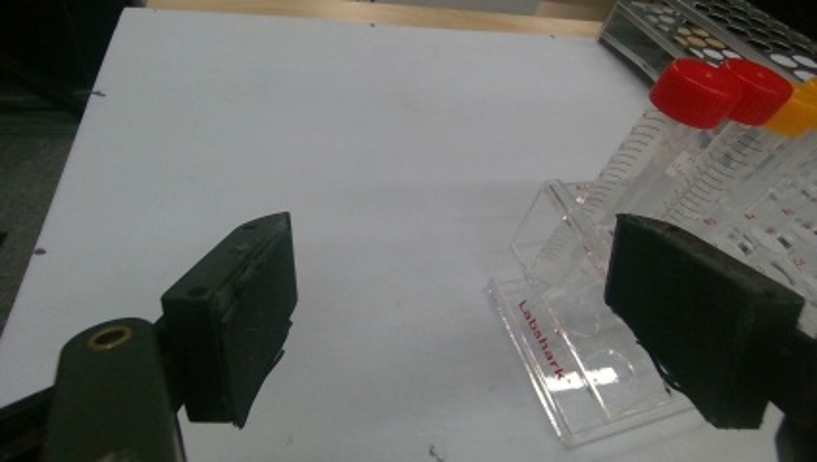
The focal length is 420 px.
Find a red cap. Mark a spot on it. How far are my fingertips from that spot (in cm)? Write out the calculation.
Where the fingertips would meet: pixel (445, 238), depth ≈ 11.2 cm
Red cap: pixel (696, 93), depth ≈ 11.2 cm
Ahead = object depth − fingertip depth = 11.2 − 11.2 = 0.0 cm
Right of the fingertips ≈ 6.8 cm
Down from the fingertips ≈ -3.9 cm
Straight-line distance = √(ahead² + right² + down²) = √(0.0² + 6.8² + (-3.9)²) = 7.8 cm
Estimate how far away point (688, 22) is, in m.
0.369
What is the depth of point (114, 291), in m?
0.175
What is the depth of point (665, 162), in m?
0.141
